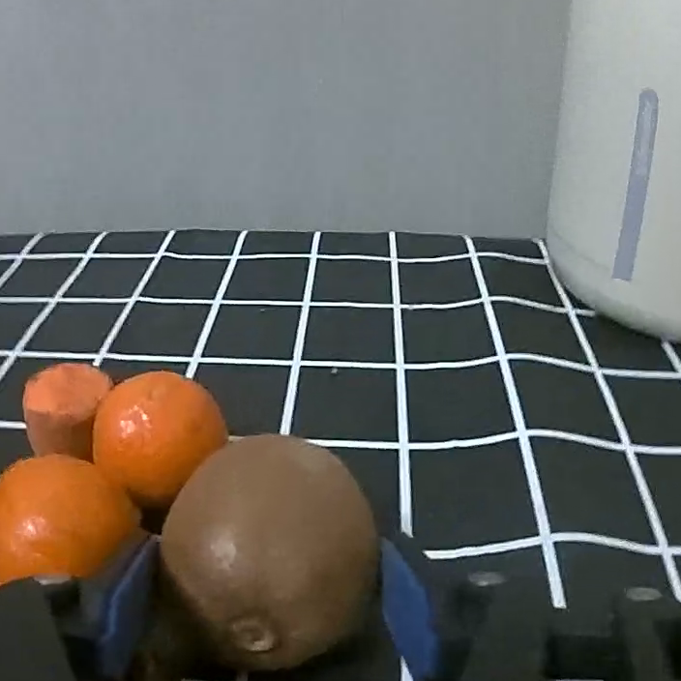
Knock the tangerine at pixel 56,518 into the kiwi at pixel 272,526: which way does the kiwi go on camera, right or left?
right
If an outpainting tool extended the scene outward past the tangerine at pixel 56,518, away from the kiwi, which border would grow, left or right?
left
